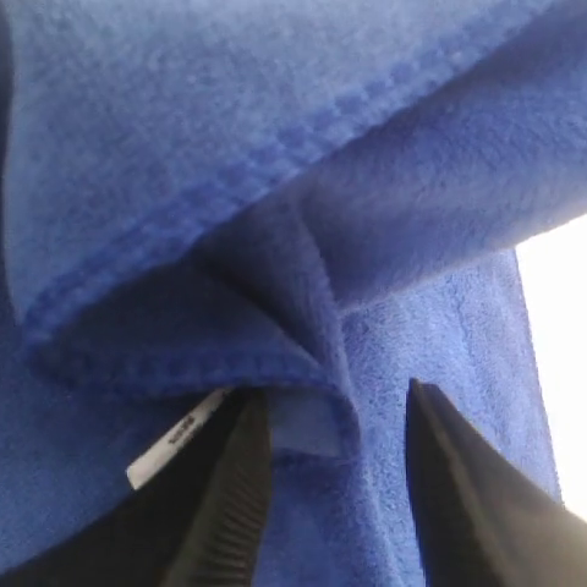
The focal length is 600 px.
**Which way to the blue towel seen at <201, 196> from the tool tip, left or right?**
left

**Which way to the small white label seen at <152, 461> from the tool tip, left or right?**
left

